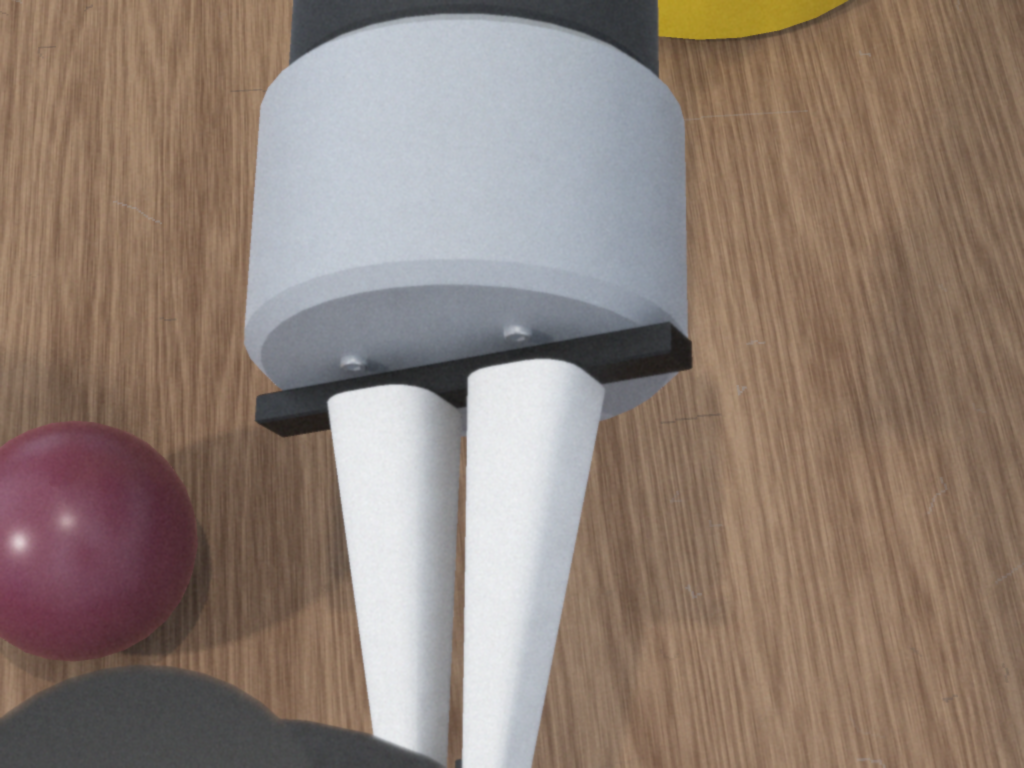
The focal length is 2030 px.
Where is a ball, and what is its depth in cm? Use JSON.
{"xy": [89, 540], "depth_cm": 45.4}
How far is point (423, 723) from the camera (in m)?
0.35
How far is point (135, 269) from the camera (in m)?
0.56
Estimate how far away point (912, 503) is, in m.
0.52
